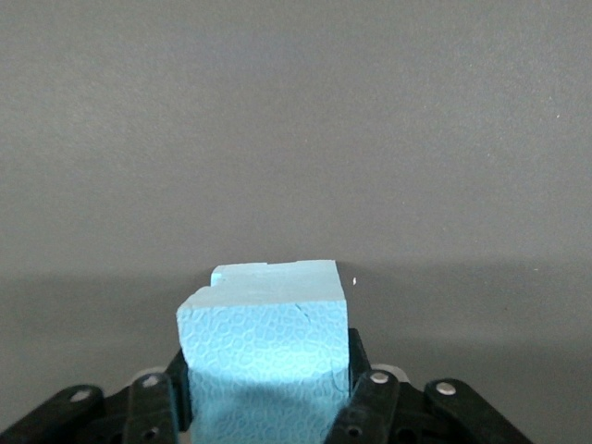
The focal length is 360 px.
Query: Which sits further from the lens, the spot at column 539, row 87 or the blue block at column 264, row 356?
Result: The spot at column 539, row 87
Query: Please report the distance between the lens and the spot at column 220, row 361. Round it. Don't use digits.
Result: Thirteen centimetres
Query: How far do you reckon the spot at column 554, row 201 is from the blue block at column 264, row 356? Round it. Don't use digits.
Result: Sixteen centimetres
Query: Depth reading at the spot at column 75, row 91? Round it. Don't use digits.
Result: Eighteen centimetres
